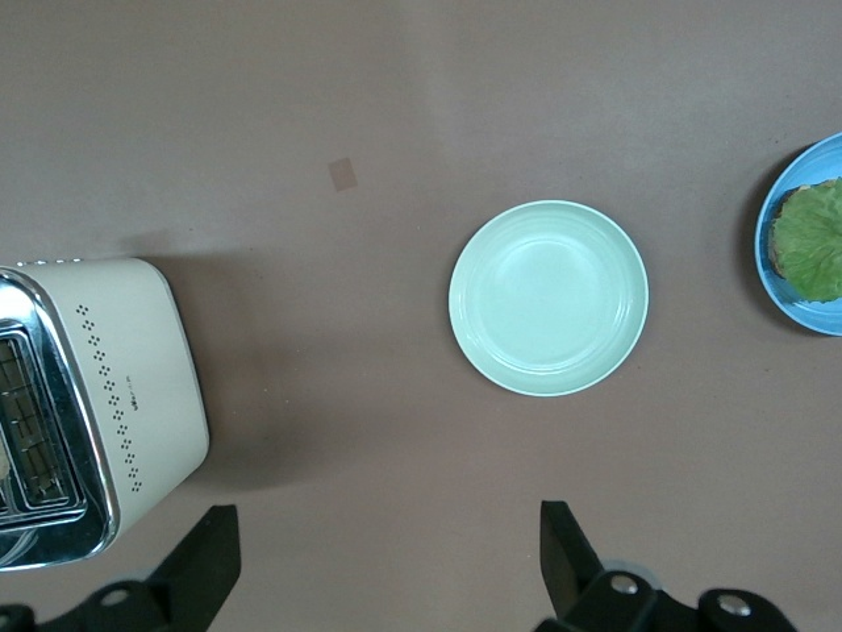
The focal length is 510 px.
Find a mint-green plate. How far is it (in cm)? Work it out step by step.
Position in the image: (547, 283)
Edge pixels: (449, 298), (647, 298)
Size in the image = 647 - 449 = 198 px
Physical size ≈ 20.1 cm
Distance = focal length * physical size / size in the image = 510 * 20.1 / 198 = 51.8 cm
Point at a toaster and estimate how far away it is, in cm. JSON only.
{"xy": [103, 427], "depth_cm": 41.2}
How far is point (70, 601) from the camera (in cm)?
64.0
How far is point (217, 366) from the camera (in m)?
0.573
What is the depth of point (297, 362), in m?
0.566
